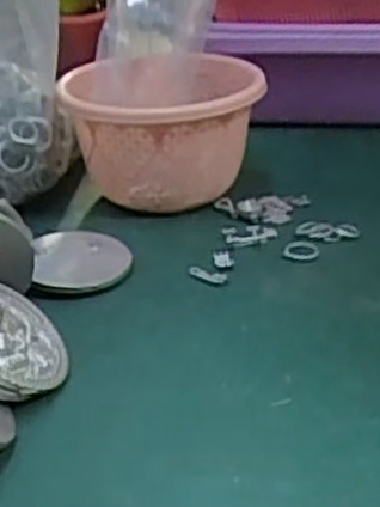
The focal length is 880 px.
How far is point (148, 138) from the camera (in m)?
0.582
